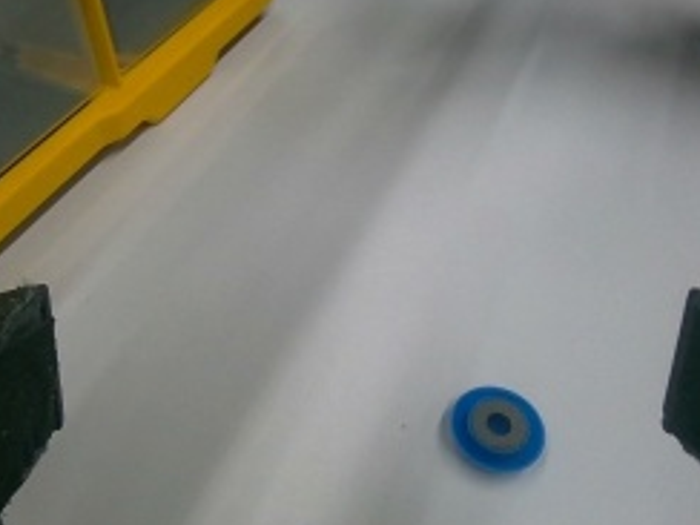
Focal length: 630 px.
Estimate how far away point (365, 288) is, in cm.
24.2
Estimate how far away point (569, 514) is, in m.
0.187
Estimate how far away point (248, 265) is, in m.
0.250
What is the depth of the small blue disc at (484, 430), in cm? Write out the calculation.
Actual size ≈ 2.9 cm
Edges: (451, 430), (543, 430)
Size in the image = 543 - 451 = 92 px
Depth = focal length × actual size / size in the image = 630 × 2.9 / 92 = 19.9 cm
